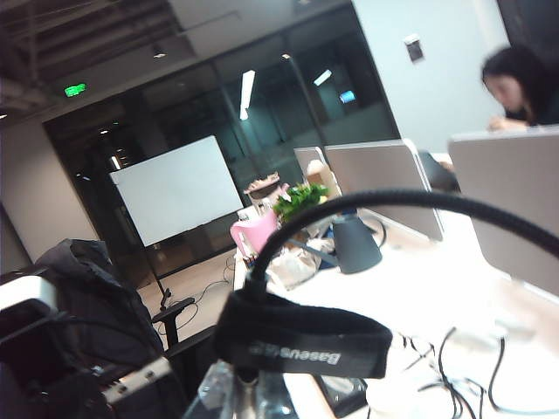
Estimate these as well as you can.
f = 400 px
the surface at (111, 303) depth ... 5.1ft.
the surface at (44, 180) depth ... 17.1ft.
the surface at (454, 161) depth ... 3.0ft.
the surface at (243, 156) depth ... 18.4ft.
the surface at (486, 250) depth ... 3.1ft.
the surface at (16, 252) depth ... 16.6ft.
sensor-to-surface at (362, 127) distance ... 18.2ft.
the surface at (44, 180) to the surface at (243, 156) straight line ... 8.5ft.
